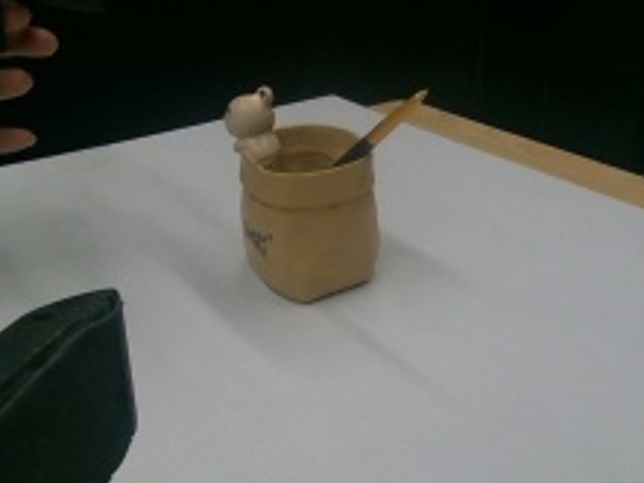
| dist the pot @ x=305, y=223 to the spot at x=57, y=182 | 11.0 in |
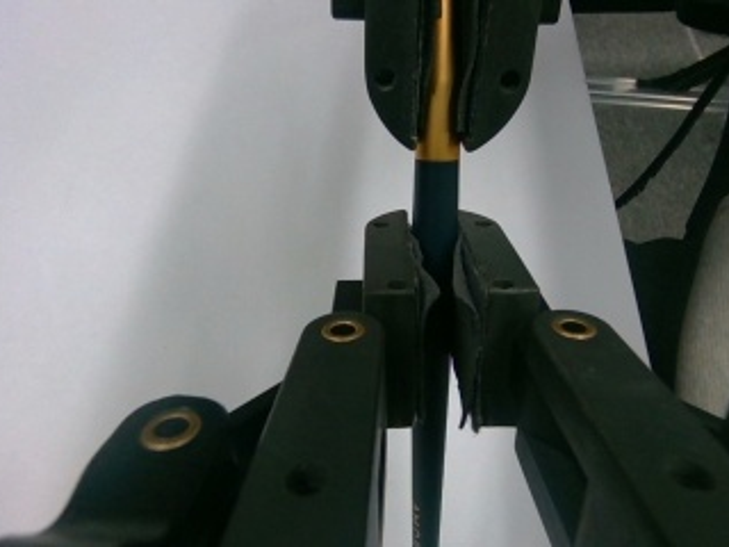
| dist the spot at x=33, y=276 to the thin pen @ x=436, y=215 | 7.6 in |
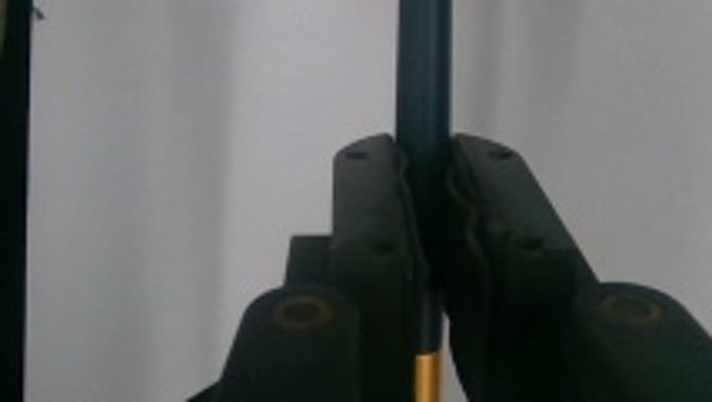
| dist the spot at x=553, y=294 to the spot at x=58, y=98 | 6.2 in |
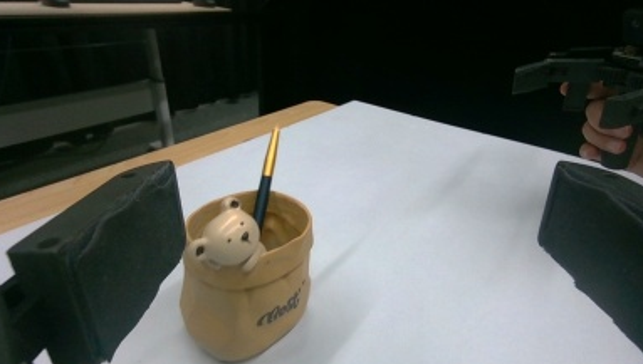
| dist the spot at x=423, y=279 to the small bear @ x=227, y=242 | 7.2 in |
